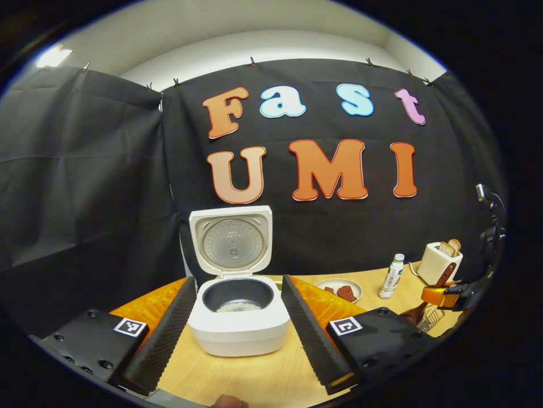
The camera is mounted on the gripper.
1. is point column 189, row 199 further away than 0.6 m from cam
Yes
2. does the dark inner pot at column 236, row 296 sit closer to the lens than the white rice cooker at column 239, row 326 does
No
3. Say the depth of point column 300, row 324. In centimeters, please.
Roughly 9.3 cm
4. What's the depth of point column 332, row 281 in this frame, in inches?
Roughly 27.2 in
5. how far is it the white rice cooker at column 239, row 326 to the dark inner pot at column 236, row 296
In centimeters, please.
Roughly 28.4 cm
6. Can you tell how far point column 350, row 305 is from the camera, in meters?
Roughly 0.092 m
